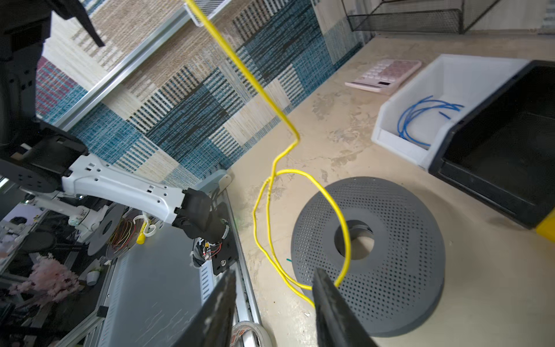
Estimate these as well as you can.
remaining fingertip advance to the grey perforated spool?
Answer:
About 3.2 in
The gripper should point straight at the grey perforated spool. How far must it move in each in-plane direction?
Answer:
Right 5.4 in, then down 4.9 in
How far must the end effector move forward until its tips are level with the black bin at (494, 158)?
Answer:
About 8.1 in
Which way should I jog the tool to line it up with the black bin, left or right?
Answer:
Right
